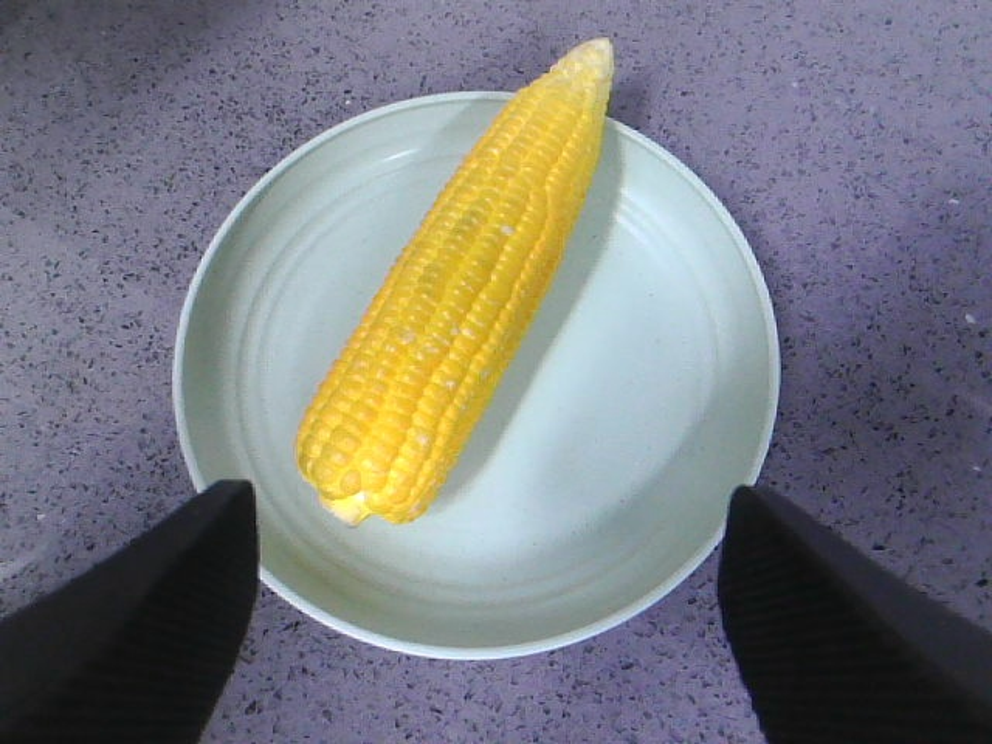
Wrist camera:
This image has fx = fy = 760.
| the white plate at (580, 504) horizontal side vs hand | right |
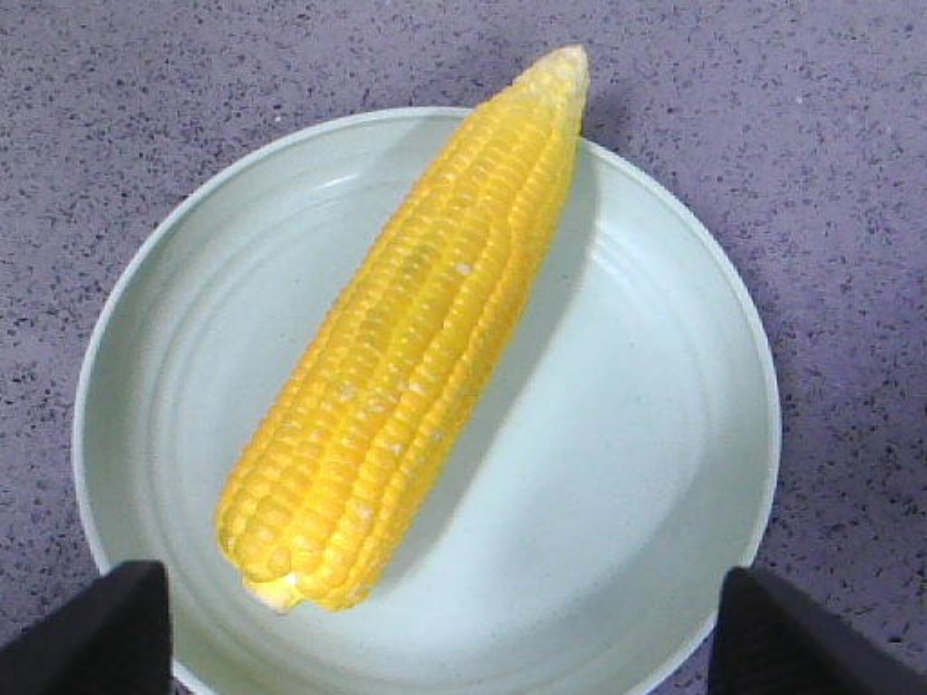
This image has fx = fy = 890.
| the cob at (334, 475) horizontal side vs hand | left |
